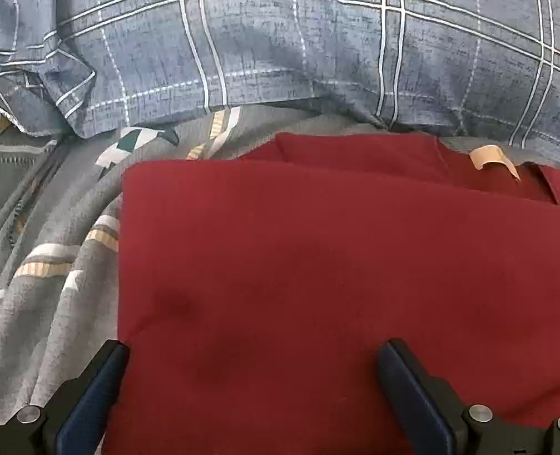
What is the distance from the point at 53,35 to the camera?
0.19 metres

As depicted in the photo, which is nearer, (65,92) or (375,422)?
(375,422)

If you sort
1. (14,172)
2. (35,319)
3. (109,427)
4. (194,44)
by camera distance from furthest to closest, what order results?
1. (194,44)
2. (14,172)
3. (35,319)
4. (109,427)

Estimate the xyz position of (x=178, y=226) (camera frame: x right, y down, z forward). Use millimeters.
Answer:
(-40, -1, 133)

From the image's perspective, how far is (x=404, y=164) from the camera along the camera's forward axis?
0.19 m

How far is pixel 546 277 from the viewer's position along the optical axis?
139 mm

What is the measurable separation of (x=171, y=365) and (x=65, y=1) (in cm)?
28.5

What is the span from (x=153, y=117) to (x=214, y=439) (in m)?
0.24

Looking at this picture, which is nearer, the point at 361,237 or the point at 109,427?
the point at 109,427

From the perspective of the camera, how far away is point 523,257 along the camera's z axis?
0.14 m

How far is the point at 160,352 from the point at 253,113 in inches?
7.18

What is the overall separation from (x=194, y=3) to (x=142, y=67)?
0.224 feet

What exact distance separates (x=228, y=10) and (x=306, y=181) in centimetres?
14.9

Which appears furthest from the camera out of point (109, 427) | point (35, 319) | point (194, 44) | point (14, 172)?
point (194, 44)

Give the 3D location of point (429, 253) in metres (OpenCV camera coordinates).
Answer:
(0.064, 0.010, 0.137)

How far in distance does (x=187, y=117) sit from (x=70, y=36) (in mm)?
128

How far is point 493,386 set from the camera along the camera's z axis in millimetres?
105

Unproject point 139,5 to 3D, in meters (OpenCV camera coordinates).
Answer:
(-0.100, -0.169, 0.203)

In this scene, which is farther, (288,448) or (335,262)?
(335,262)

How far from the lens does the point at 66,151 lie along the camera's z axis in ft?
0.78

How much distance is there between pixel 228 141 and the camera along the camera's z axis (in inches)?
8.38

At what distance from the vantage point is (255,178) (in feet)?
0.50

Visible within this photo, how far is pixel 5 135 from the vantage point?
0.18 meters
